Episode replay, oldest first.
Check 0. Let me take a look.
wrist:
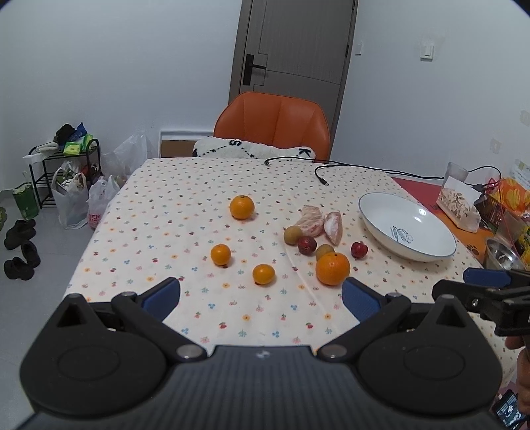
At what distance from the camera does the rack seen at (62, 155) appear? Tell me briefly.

Depth: 1.30 m.

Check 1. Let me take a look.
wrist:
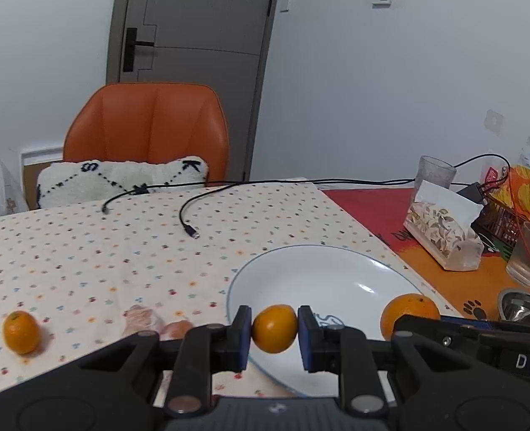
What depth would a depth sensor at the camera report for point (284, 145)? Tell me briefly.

The depth is 1.61 m.

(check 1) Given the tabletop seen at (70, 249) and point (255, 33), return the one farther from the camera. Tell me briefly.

That would be point (255, 33).

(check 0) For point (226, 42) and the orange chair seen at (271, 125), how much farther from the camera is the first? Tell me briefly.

It's 0.36 m farther away.

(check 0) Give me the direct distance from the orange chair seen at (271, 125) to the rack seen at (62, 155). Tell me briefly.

I get 1.52 m.

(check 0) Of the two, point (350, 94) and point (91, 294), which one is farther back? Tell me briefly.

I'd go with point (350, 94).

